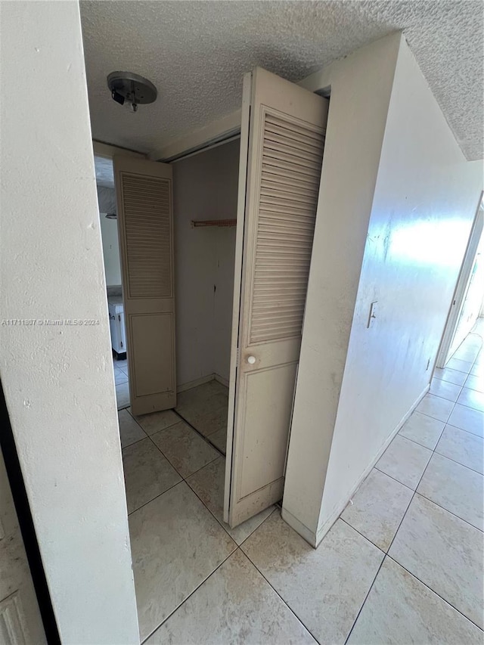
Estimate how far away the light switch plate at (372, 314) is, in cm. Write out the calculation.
Edge pixels: (374, 301), (370, 327)
Physical size ~ 12.1 cm
Size in pixels = sqrt((374 - 370)**2 + (327 - 301)**2) = 26 px
Focal length ~ 270 px
Depth = focal length * physical size / size in pixels = 270 * 12.1 / 26 = 125.7 cm
